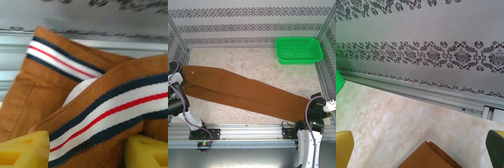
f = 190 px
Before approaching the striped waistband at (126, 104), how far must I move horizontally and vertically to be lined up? right by 1.8 cm; up by 2.1 cm
